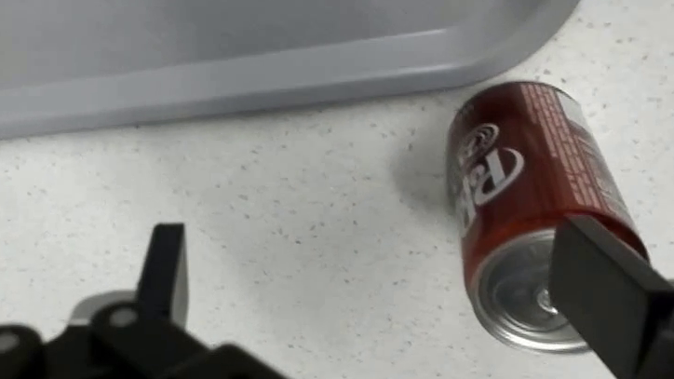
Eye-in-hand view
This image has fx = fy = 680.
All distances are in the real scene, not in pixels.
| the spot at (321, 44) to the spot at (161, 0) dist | 0.07 m |
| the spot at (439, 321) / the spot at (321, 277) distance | 0.07 m |
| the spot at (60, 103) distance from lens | 0.31 m |
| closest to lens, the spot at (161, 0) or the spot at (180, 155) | The spot at (161, 0) |
